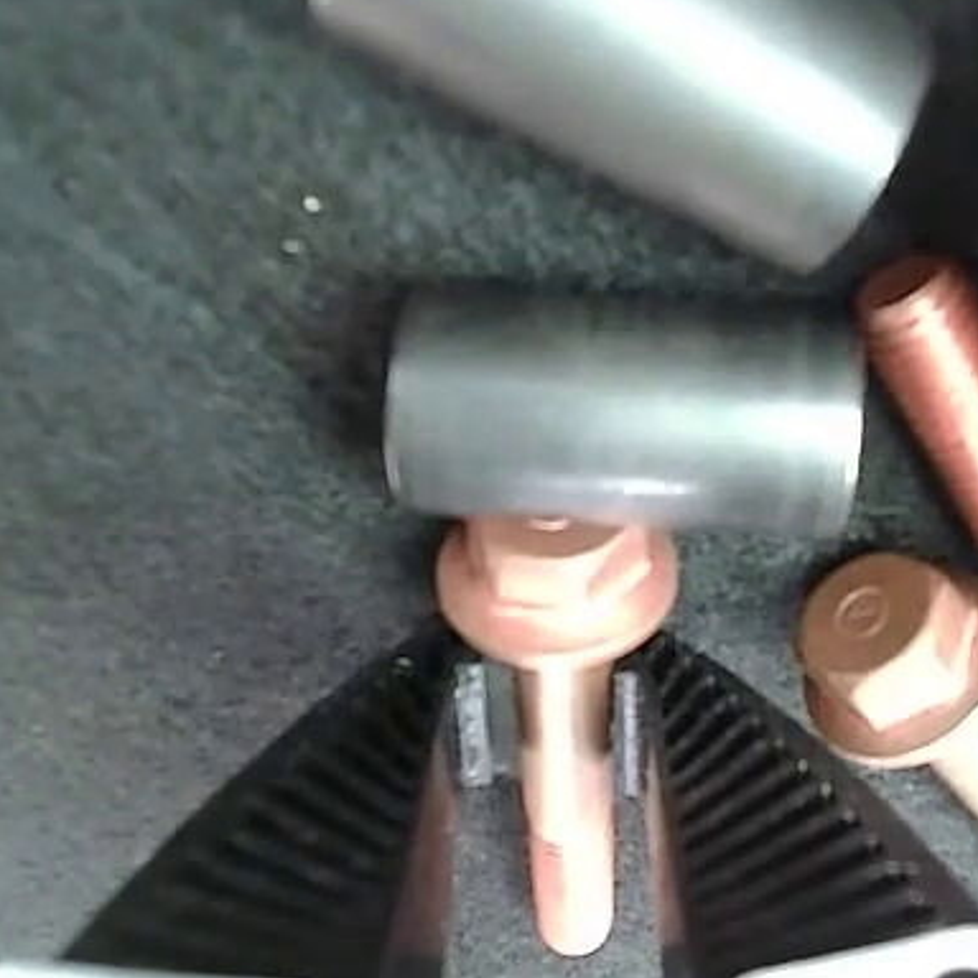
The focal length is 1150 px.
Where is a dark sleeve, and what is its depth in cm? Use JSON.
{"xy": [627, 421], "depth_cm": 9.4}
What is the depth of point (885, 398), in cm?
11.2
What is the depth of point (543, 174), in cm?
9.1
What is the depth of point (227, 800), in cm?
9.3
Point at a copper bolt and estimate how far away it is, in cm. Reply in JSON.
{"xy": [566, 823], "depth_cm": 12.8}
